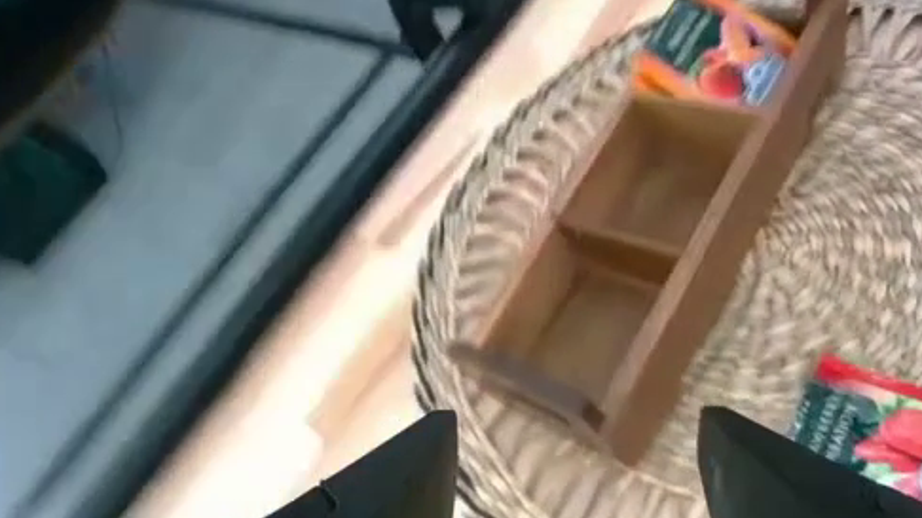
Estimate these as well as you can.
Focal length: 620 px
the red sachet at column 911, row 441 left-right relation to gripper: right
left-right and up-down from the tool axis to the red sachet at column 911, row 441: right: 13.6cm, then down: 6.2cm
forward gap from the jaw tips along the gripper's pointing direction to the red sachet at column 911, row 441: 10.7cm
